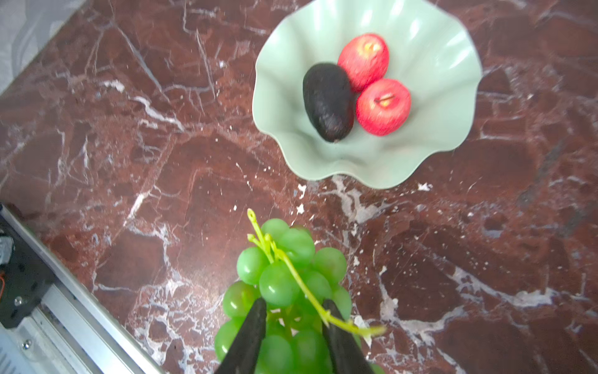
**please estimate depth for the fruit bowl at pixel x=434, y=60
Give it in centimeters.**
Maybe 23.3 cm.

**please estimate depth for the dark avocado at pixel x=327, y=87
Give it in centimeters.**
Maybe 23.2 cm.

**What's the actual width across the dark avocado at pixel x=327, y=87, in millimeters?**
Something like 54 mm.

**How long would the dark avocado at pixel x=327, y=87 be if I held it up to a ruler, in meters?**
My estimate is 0.086 m.

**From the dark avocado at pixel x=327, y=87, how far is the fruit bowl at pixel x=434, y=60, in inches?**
About 4.9 in, straight-line.

